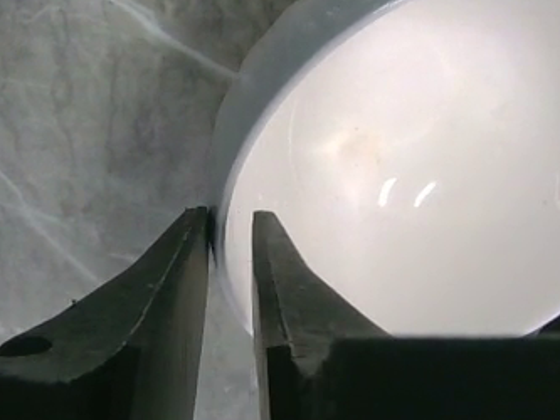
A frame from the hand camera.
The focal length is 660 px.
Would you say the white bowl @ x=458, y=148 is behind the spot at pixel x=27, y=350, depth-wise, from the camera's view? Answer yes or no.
Yes
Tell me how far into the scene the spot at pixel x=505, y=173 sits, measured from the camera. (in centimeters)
The spot at pixel x=505, y=173 sits about 19.8 centimeters away.
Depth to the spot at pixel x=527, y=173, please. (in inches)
Close to 7.7 inches.
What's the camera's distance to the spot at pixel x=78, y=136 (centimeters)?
The spot at pixel x=78, y=136 sits about 19.5 centimeters away.
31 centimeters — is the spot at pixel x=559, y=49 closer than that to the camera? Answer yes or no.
Yes
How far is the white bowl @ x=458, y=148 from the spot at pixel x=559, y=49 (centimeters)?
They're about 4.5 centimeters apart.
